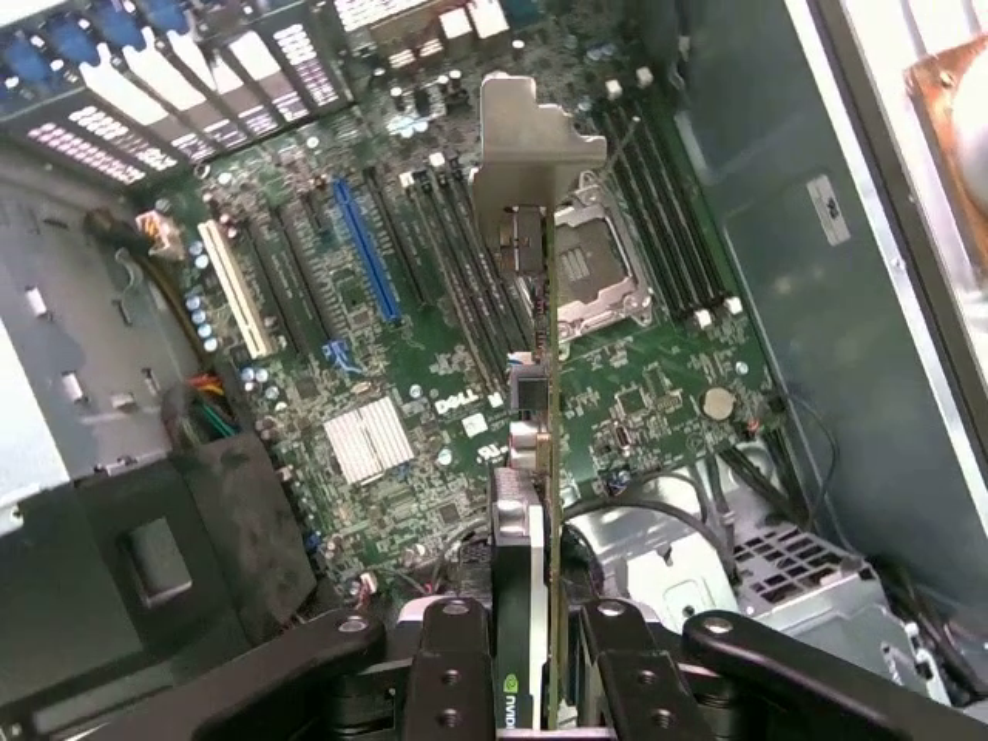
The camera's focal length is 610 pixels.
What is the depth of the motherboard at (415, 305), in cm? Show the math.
Physical span ≈ 31.1 cm
Endpoints: (224, 376), (702, 199)
Apparent span = √((702 - 224)² + (376 - 199)²) = 510 px
Depth = focal length · physical span / apparent span = 610 · 31.1 / 510 = 37.2 cm
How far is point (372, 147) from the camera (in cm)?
37.2
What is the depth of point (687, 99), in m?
0.36
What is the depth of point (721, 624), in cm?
9.9
